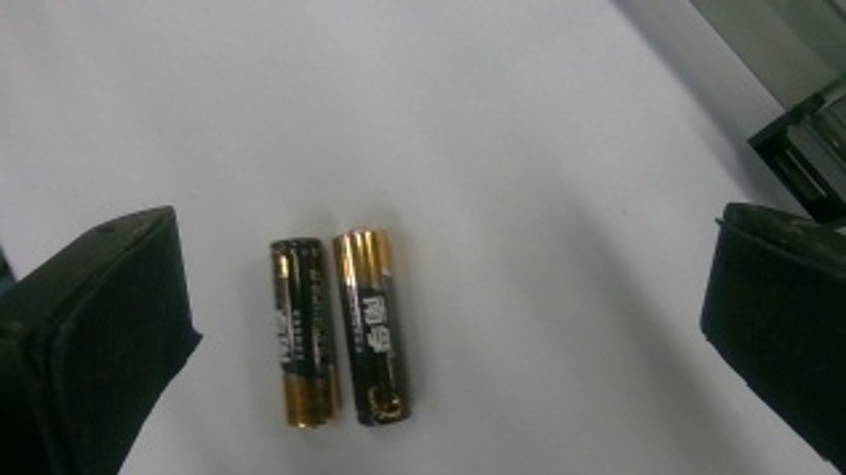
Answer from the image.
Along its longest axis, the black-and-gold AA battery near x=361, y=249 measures 5 cm.
